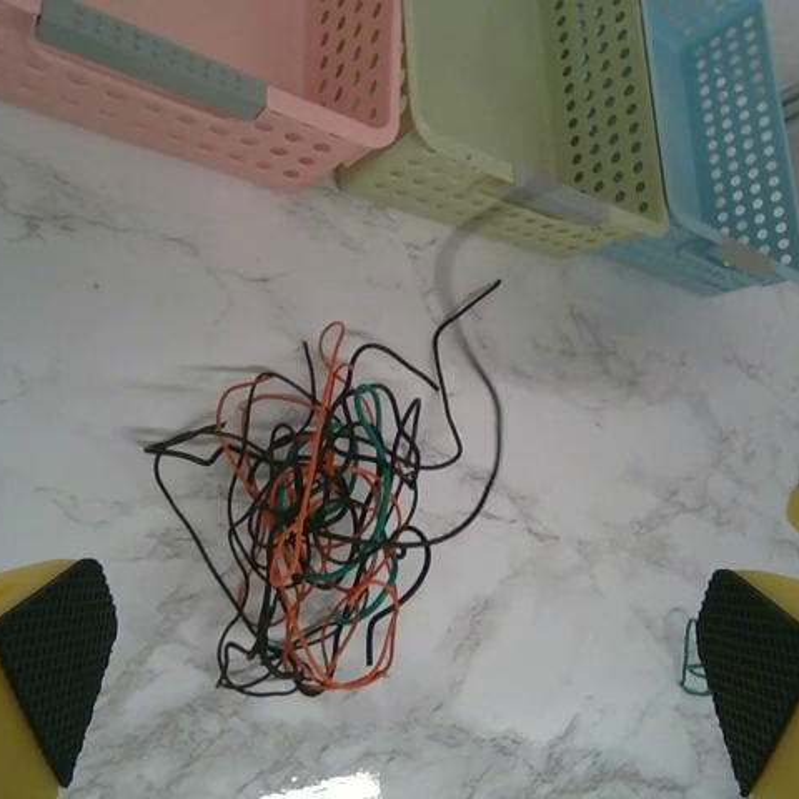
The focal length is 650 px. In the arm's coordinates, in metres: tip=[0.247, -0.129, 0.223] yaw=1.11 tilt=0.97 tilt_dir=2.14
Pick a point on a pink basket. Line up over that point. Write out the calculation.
Pink basket: pixel (327, 57)
Going straight down, the gripper lands at: (94, 582)
Gap right in the picture ≈ 0.075 m
Gap up in the picture ≈ 0.275 m
Picture right, in the arm's axes = (cos(yaw), sin(yaw)) = (cos(1.11), sin(1.11)) = (0.445, 0.896)
Picture up, in the arm's axes = (-sin(yaw), cos(yaw)) = (-0.896, 0.445)
Move = gap right × picture right + gap up × picture up = 0.075 × (0.445, 0.896) + 0.275 × (-0.896, 0.445) = (-0.213, 0.190) m
New position = tip + move = (0.247, -0.129) + (-0.213, 0.190) = (0.034, 0.061) m
Distance to move = √((-0.213)² + 0.190²) = 0.285 m
Lined up to begin with (within 0.02 m)? 0.285 ≥ 0.02, so no
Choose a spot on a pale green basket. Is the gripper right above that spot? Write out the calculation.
Pale green basket: pixel (526, 142)
Going straight down, the gripper lands at: (94, 582)
Gap right in the picture ≈ 0.251 m
Gap up in the picture ≈ 0.312 m
Picture right, in the arm's axes = (cos(yaw), sin(yaw)) = (cos(1.11), sin(1.11)) = (0.445, 0.896)
Picture up, in the arm's axes = (-sin(yaw), cos(yaw)) = (-0.896, 0.445)
Move = gap right × picture right + gap up × picture up = 0.251 × (0.445, 0.896) + 0.312 × (-0.896, 0.445) = (-0.168, 0.364) m
New position = tip + move = (0.247, -0.129) + (-0.168, 0.364) = (0.079, 0.235) m
Distance to move = √((-0.168)² + 0.364²) = 0.401 m
Lined up (within 0.02 m)? 0.401 ≥ 0.02, so no
